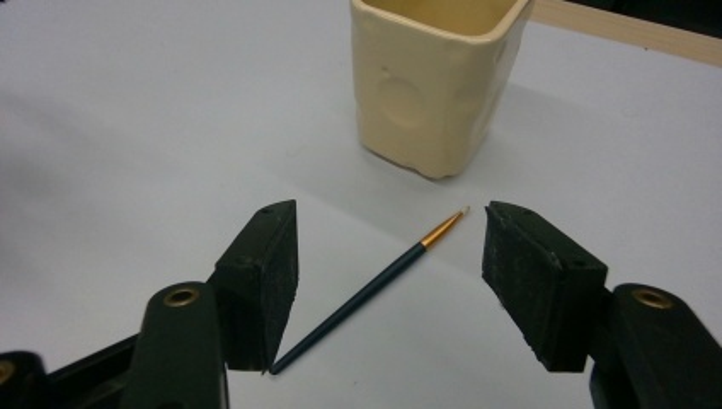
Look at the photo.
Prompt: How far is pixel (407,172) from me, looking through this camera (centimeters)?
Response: Roughly 26.0 centimeters.

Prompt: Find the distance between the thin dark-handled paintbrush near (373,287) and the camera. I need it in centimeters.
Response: Approximately 21.1 centimeters.

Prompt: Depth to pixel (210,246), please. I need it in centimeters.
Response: I'd say 23.3 centimeters.

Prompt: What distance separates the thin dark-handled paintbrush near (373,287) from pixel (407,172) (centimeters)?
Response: I'd say 8.8 centimeters.

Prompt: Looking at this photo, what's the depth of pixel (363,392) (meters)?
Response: I'd say 0.185 meters.

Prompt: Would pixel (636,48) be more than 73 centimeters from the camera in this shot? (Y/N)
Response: N

